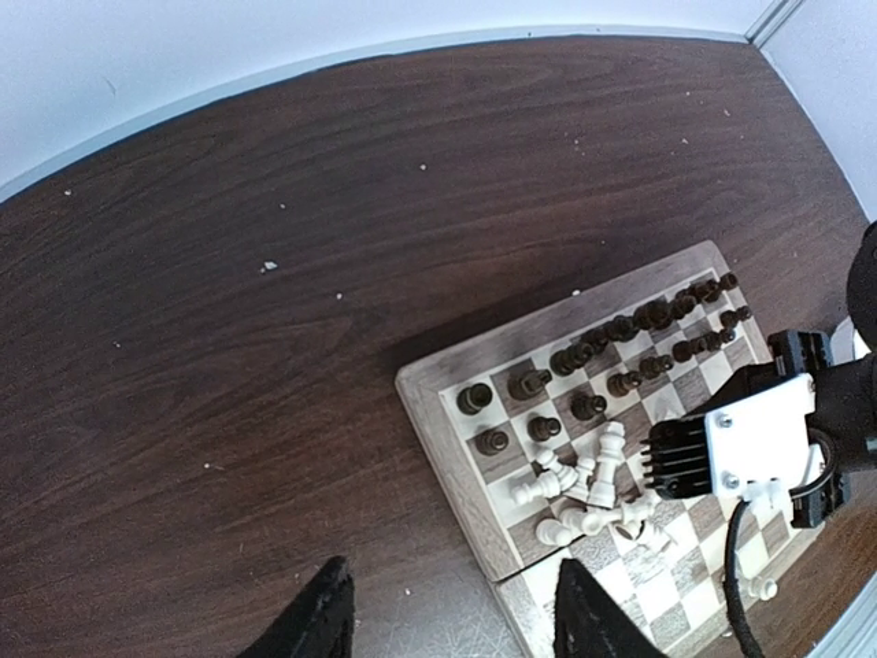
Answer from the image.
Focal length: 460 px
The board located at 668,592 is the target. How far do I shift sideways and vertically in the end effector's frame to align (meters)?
Right by 0.150 meters and down by 0.183 meters.
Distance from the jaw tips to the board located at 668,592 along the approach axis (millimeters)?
110 millimeters.
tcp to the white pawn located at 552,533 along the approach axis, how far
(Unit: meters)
0.125 meters.
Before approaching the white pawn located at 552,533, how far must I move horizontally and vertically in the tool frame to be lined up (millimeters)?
Right by 59 millimeters and down by 124 millimeters.
